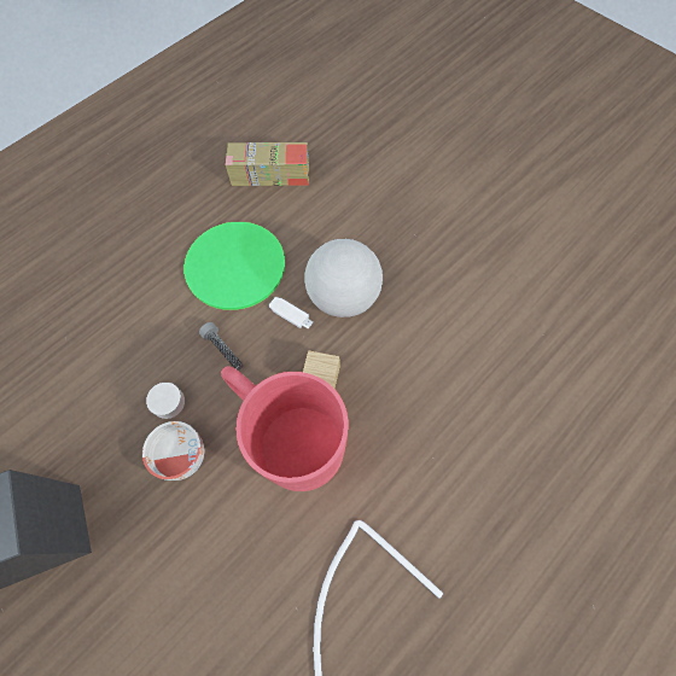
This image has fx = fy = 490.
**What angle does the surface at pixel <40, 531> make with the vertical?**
0°

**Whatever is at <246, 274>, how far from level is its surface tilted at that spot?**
0°

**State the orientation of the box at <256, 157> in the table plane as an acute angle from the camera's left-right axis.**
0°

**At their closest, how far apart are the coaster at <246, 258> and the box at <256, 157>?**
4.7 centimetres

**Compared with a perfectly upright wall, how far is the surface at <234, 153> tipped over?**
90°

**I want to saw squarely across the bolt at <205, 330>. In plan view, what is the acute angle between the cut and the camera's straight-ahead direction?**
49°

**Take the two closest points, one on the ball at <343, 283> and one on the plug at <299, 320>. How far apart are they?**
1.4 centimetres

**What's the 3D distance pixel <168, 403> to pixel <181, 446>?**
3.6 centimetres

